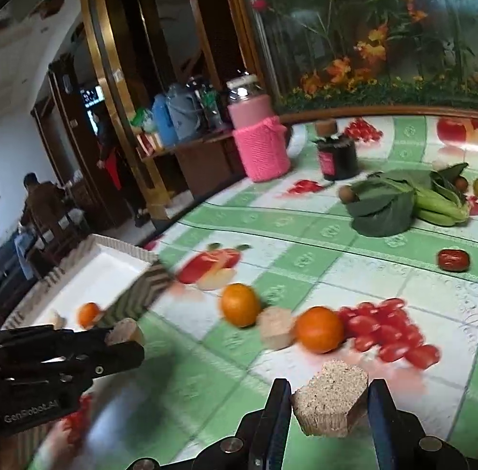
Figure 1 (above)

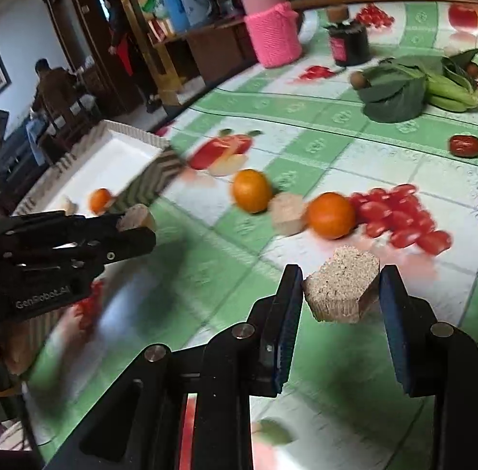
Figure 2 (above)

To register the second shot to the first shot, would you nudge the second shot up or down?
down
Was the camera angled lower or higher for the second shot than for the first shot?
lower
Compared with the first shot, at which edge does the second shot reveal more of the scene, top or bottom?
bottom
